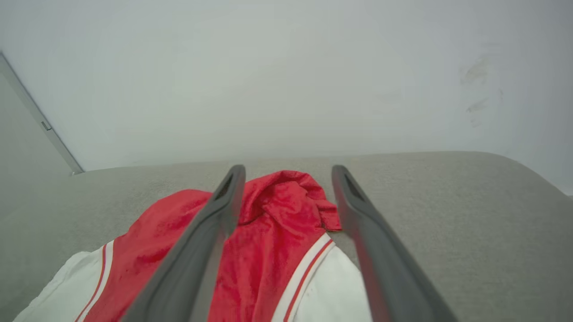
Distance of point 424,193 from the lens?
Around 0.31 meters
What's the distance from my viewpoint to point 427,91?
Around 0.52 meters
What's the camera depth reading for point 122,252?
Around 0.28 meters
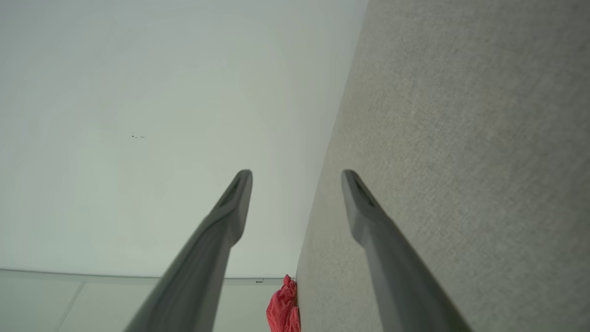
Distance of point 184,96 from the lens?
Around 0.59 meters
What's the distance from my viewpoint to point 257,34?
Around 0.52 meters
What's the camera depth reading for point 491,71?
Around 0.12 meters
